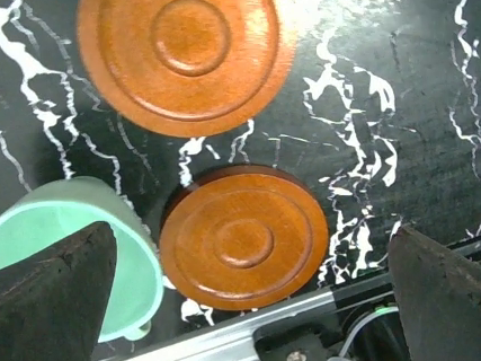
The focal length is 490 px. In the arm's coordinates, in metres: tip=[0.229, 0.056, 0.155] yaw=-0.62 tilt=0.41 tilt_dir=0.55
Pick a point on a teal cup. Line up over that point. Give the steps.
Teal cup: pixel (76, 202)
Going straight down, the gripper lands at: (212, 87)
Gap right in the image ≈ -0.069 m
Gap up in the image ≈ -0.034 m
Image right, in the arm's axes = (cos(yaw), sin(yaw)) = (cos(-0.62), sin(-0.62)) = (0.814, -0.581)
Image up, in the arm's axes = (-sin(yaw), cos(yaw)) = (0.581, 0.814)
Move = gap right × image right + gap up × image up = -0.069 × (0.814, -0.581) + (-0.034) × (0.581, 0.814) = (-0.076, 0.012) m
New position = tip + move = (0.229, 0.056) + (-0.076, 0.012) = (0.153, 0.068) m
Length of the move = √((-0.076)² + 0.012²) = 0.077 m
Lined up before moving (within 0.02 m)? 0.077 ≥ 0.02, so no
